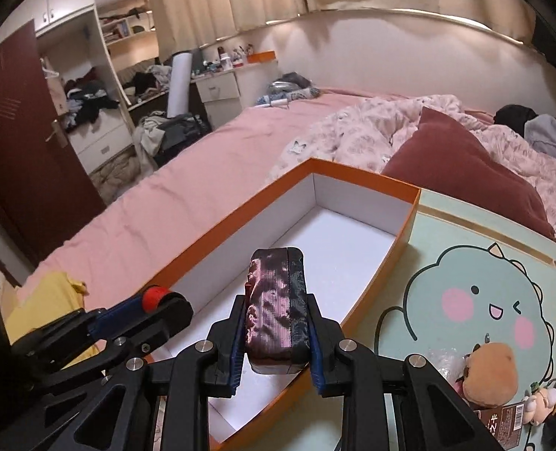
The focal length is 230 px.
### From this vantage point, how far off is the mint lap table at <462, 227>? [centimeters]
21.1 cm from the camera.

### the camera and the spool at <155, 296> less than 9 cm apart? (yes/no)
no

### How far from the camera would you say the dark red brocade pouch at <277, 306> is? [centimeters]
Maybe 9.1 cm.

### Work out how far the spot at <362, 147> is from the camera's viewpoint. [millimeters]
Roughly 543 mm from the viewpoint.

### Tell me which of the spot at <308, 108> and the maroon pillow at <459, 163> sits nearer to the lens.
The maroon pillow at <459, 163> is closest.

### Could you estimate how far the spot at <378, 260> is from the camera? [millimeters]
Maybe 205 mm.

